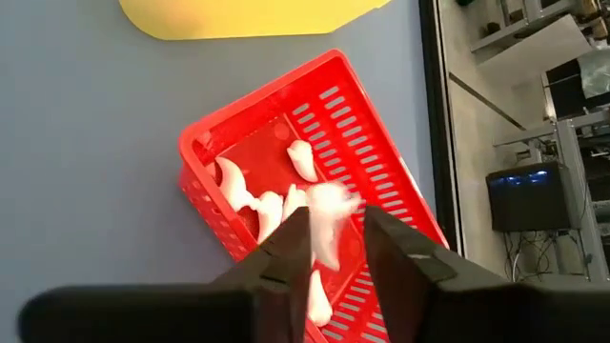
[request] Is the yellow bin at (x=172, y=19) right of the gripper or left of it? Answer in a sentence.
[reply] Pretty sure it's left.
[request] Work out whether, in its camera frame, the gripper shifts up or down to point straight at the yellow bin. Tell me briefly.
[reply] Should be up.
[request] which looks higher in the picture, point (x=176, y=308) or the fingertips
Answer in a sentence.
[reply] In the picture, the fingertips appear higher than point (x=176, y=308).
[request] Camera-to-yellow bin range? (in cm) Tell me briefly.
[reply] About 15.0cm.
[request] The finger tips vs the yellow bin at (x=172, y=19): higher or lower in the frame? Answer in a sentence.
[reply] In the frame, the finger tips appear lower than the yellow bin at (x=172, y=19).
